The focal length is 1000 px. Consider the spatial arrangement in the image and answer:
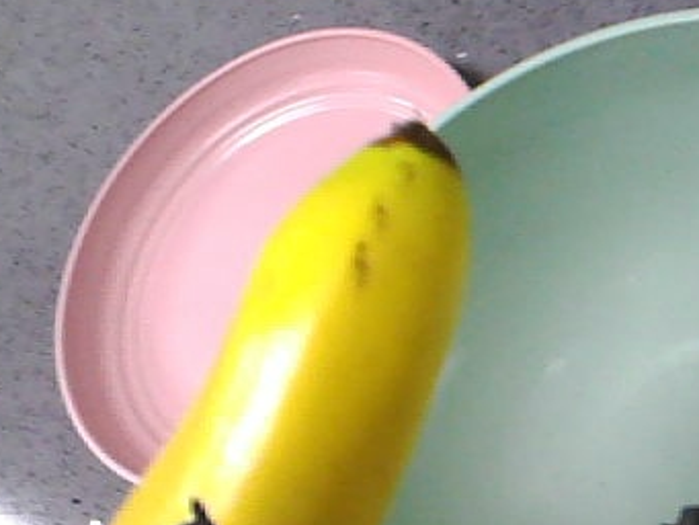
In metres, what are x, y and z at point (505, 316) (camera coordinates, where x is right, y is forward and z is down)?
(0.046, 0.293, 0.016)

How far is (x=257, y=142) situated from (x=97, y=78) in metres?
0.146

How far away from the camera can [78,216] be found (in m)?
0.494

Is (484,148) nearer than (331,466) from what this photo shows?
No

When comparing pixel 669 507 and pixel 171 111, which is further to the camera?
pixel 171 111

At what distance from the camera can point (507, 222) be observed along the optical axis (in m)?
0.283

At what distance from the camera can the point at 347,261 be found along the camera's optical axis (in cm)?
16.5

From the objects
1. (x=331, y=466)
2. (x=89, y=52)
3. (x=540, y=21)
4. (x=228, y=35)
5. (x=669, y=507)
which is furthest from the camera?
(x=89, y=52)

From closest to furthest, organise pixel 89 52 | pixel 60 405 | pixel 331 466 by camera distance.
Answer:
pixel 331 466
pixel 60 405
pixel 89 52

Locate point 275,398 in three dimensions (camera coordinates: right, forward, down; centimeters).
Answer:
(-1.2, 16.3, 2.2)

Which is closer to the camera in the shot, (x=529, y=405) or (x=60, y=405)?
(x=529, y=405)

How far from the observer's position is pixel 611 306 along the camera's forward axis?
0.288m

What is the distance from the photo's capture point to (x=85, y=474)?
408mm

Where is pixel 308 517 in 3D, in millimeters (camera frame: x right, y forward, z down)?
(-7, 163, 42)

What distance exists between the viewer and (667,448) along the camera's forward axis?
0.276 metres

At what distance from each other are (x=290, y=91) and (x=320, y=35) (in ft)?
0.094

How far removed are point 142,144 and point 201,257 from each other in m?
0.061

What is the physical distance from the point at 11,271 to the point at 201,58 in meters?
0.138

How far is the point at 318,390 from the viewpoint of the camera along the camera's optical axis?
0.162 metres

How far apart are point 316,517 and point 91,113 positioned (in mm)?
409

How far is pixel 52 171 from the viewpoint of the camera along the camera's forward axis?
1.724 feet

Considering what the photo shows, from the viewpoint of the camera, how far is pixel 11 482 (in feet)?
1.403

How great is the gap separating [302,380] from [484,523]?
14.0 centimetres
